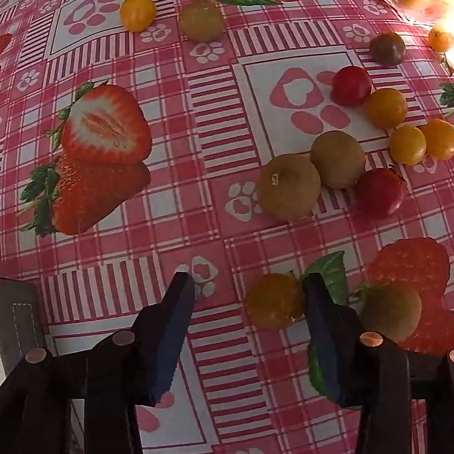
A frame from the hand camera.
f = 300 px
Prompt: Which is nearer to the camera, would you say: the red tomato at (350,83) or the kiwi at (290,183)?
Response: The kiwi

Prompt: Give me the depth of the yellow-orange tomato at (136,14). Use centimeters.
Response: 15.0 centimeters

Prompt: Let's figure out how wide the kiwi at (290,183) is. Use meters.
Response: 0.024 meters

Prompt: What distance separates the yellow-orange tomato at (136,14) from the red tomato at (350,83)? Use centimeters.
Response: 13.1 centimeters

